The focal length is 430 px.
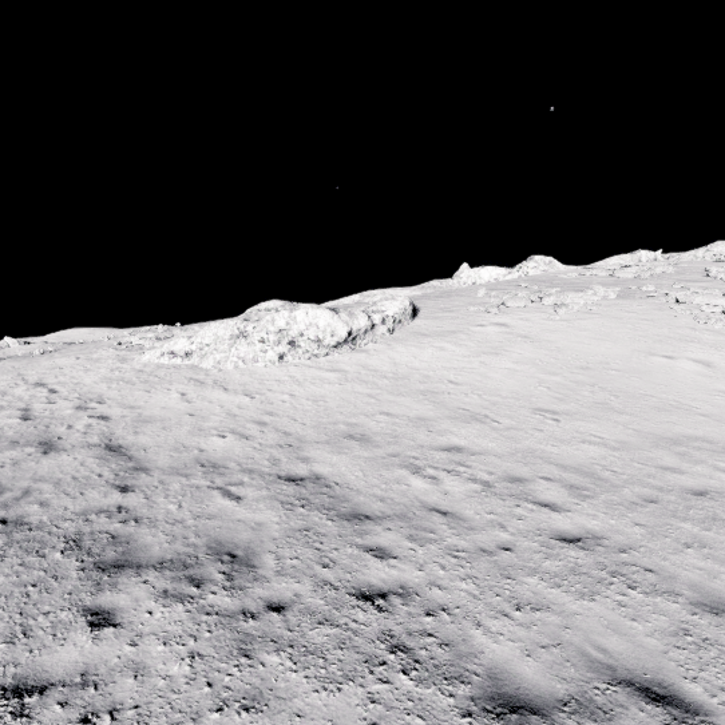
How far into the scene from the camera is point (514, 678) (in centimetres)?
508

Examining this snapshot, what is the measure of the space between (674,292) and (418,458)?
927 inches

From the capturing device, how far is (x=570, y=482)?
33.1ft

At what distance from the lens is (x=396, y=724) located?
4410 millimetres

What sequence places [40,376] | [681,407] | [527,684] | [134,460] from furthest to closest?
1. [40,376]
2. [681,407]
3. [134,460]
4. [527,684]

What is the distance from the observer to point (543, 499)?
30.6 feet

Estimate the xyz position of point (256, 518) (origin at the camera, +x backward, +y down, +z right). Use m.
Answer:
(-8.26, 3.03, -2.06)

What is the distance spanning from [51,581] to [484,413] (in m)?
11.8

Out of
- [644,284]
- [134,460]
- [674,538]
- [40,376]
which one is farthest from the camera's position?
[644,284]

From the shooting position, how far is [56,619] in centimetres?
553

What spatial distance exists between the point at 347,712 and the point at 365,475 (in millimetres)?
5865

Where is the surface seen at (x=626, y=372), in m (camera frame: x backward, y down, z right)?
(-17.28, 0.42, 10.59)

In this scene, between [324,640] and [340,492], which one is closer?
[324,640]

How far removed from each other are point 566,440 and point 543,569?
6.04 meters

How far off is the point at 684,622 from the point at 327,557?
17.3ft

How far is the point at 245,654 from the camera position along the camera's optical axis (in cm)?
514

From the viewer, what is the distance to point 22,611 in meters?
5.64

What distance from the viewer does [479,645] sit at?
5527 millimetres

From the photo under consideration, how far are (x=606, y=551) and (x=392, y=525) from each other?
385 cm

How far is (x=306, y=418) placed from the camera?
14.2m

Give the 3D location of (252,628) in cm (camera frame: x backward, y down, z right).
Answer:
(-556, 347, -144)

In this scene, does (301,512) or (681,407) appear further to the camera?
(681,407)

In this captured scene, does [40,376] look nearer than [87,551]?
No
